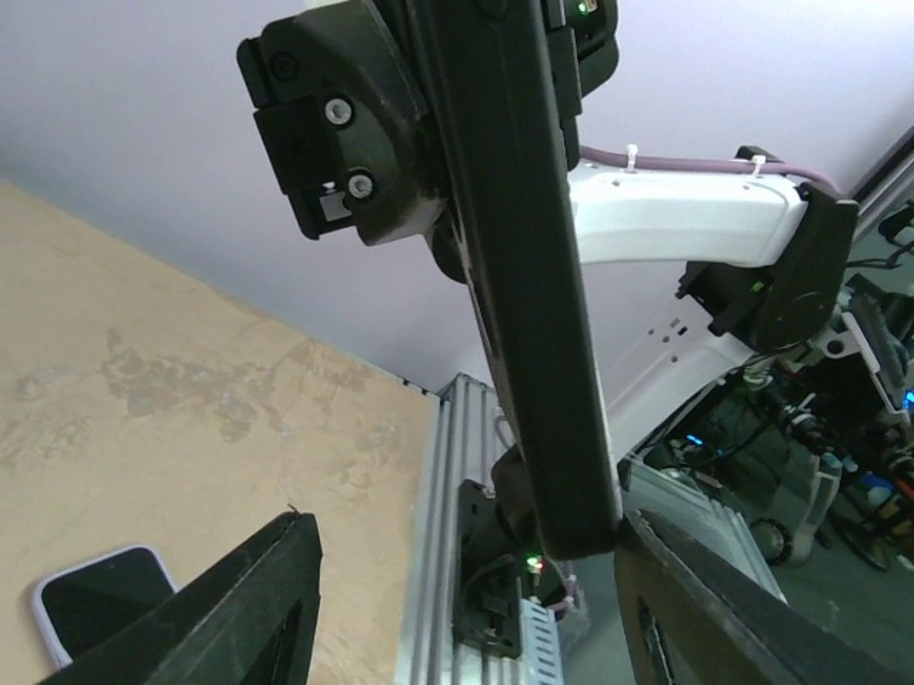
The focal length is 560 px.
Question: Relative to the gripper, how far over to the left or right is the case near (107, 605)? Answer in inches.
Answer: I need to move sideways to line up with the case near (107, 605), and the move is 9.1 in left.

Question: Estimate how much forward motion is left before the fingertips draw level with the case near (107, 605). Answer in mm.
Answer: Ignoring sideways offset, the case near (107, 605) is ahead of the fingertips along the approach axis by 177 mm.

